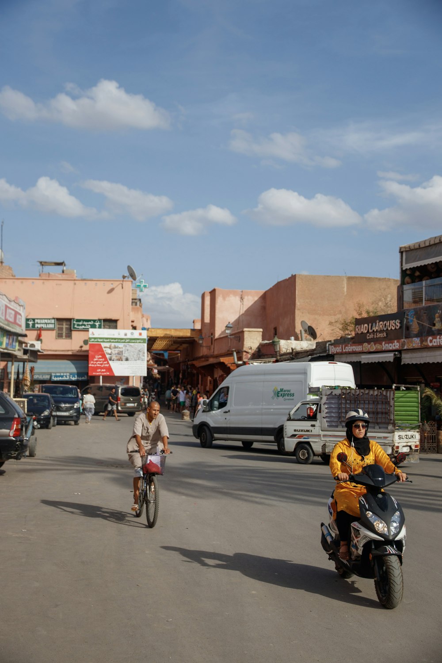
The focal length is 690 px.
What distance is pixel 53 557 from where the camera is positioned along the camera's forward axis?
22.7 feet

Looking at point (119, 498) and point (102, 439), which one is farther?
point (102, 439)

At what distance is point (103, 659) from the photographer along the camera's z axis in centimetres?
427

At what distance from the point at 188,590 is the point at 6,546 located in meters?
2.47

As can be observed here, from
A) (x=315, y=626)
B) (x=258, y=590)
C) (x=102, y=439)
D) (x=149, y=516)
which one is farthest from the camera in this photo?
(x=102, y=439)

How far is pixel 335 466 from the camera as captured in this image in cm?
586

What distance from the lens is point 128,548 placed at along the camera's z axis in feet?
24.5

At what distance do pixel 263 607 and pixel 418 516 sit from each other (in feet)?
17.2

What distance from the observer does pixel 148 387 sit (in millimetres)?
71438

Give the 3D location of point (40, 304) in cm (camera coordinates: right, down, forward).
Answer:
(-1369, -203, 5250)

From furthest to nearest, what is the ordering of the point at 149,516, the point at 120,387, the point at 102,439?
the point at 120,387, the point at 102,439, the point at 149,516

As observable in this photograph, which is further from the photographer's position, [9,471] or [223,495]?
[9,471]

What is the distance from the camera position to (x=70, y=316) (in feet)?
172

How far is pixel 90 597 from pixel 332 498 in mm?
2203

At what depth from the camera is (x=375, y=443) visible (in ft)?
20.4

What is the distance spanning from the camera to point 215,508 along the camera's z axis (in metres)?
10.1

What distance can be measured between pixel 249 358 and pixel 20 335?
55.5 ft

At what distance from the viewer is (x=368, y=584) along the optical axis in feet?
20.5

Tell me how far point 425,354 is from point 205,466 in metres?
9.51

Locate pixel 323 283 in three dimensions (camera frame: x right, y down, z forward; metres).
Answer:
(5.90, -2.79, 39.97)

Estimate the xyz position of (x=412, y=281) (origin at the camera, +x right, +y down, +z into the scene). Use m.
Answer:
(7.45, -1.95, 26.94)

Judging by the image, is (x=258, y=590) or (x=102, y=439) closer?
(x=258, y=590)

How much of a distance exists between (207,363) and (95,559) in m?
40.3
